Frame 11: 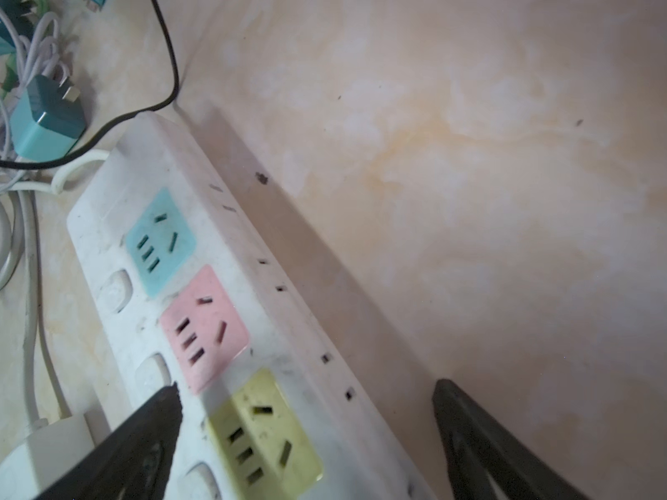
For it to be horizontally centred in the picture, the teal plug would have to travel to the right.
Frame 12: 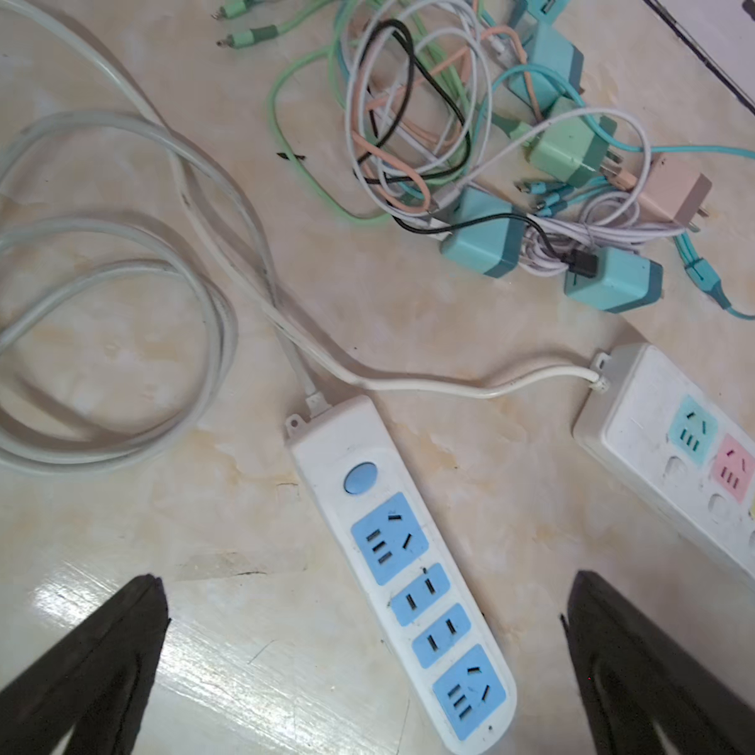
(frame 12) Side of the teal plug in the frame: right.
